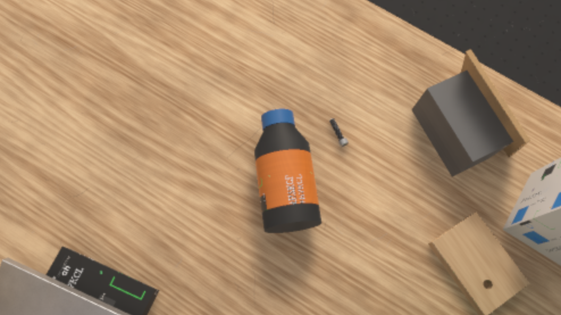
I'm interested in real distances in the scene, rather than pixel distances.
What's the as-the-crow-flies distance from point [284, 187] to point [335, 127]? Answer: 96 millimetres
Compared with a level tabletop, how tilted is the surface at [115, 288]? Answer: 0 deg
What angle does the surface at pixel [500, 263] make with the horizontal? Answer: 0 deg
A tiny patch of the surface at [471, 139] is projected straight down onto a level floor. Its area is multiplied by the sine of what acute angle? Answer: 90 deg
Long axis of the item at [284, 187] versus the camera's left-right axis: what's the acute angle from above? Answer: 82 deg
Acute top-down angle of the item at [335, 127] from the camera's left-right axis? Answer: 66 deg
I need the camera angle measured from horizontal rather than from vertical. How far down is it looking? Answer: 72 deg
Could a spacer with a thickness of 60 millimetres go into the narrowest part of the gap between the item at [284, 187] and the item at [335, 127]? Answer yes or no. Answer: no
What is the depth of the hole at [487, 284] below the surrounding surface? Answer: 9 millimetres
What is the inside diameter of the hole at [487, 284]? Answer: 8 millimetres
